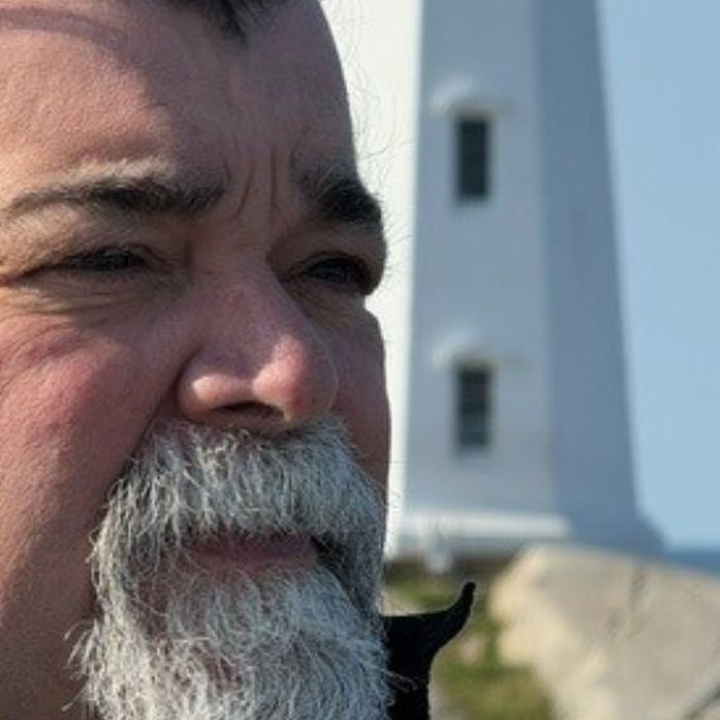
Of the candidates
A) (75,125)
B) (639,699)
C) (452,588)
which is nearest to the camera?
(75,125)

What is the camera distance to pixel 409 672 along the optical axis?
114 inches

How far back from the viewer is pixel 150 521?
2.47 meters

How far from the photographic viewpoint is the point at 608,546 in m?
29.3

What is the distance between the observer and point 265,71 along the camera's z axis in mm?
2614

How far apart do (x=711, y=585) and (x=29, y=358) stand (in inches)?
484

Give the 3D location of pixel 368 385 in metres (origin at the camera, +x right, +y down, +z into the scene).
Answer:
(0.01, 0.02, 2.67)

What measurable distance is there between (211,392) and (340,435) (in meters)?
0.15

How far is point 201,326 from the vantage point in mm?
2505

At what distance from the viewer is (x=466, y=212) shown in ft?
95.4

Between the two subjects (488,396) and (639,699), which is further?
(488,396)

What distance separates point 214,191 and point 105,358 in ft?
0.57

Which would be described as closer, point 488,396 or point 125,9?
point 125,9

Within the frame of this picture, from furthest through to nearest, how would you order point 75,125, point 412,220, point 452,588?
point 412,220 > point 452,588 > point 75,125

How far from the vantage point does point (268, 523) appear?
2.56m

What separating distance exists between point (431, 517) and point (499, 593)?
12.5 metres

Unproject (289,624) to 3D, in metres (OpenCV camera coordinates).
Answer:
(-0.06, 0.22, 2.55)

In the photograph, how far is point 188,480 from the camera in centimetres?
248

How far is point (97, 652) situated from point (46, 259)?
12.8 inches

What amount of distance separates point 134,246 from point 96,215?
0.04 metres

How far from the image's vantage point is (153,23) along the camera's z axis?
2.54 m

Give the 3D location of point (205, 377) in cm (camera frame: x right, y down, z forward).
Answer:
(-13, 1, 250)
